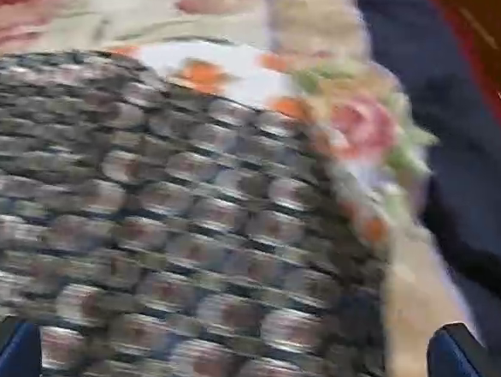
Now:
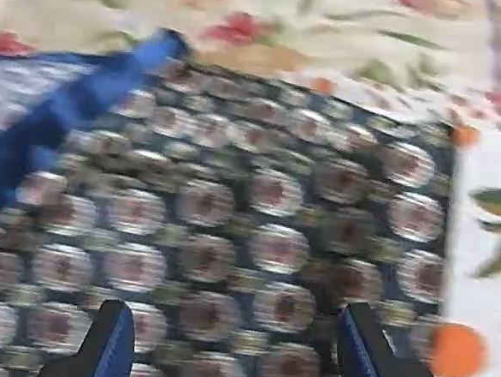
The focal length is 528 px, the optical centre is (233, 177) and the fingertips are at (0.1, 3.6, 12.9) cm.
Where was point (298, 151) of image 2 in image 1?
[11, 92]
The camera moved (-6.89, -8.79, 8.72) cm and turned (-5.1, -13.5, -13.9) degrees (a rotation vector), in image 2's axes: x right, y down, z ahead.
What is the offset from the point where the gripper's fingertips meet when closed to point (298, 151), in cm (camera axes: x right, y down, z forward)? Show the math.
Same point in image 1: (11, 92)
Lens distortion: too large to triangulate
Depth ≈ 20.3 cm
Right of the camera = (x - centre x) × depth / focal length = (298 - 233) × 20.3 / 528 = 2.5 cm
Down from the camera = (y - centre y) × depth / focal length = (151 - 177) × 20.3 / 528 = -1.0 cm
Offset = (right, down, depth) - fingertips = (2.5, -1.0, 20.3) - (0.1, 3.6, 12.9) = (2.4, -4.6, 7.4) cm
Is that point where the fingertips would close? no
